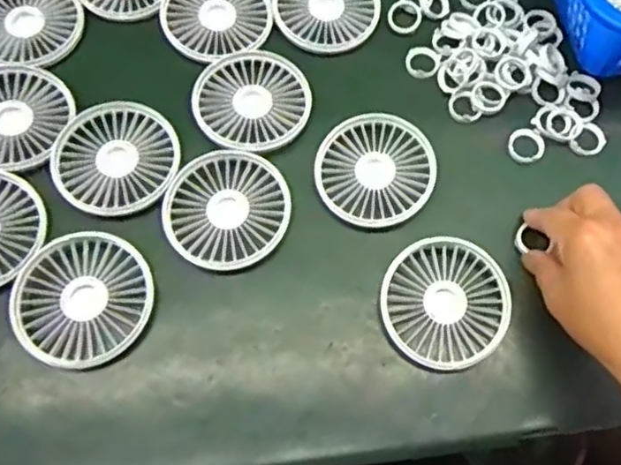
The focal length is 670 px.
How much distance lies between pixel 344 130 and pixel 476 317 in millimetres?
168

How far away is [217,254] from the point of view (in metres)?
0.470

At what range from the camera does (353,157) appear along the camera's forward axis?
49.2 centimetres

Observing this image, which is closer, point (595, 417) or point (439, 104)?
point (595, 417)

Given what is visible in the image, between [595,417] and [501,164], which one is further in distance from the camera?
[501,164]

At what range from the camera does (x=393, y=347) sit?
44.7cm

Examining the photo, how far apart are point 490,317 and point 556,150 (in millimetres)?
145

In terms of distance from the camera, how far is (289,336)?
17.98 inches

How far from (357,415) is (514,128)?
0.243m

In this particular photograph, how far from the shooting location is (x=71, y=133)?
0.500 m

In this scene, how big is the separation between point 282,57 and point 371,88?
0.076m

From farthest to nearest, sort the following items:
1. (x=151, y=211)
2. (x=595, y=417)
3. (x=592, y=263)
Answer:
(x=151, y=211), (x=595, y=417), (x=592, y=263)

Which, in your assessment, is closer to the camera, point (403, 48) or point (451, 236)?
point (451, 236)

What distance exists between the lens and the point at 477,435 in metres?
0.431

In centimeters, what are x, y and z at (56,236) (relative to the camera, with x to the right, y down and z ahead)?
(-16.9, 0.2, 47.4)

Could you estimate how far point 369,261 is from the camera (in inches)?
18.10

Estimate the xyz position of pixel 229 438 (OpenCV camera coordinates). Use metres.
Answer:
(-0.049, 0.129, 0.438)

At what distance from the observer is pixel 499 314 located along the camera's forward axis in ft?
1.469

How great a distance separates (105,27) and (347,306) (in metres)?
0.317

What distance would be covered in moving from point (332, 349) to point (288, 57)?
234mm

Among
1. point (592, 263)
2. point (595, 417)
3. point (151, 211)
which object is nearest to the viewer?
point (592, 263)

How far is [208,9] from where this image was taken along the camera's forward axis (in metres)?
0.539

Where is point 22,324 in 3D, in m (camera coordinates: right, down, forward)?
(-0.182, 0.058, 0.455)
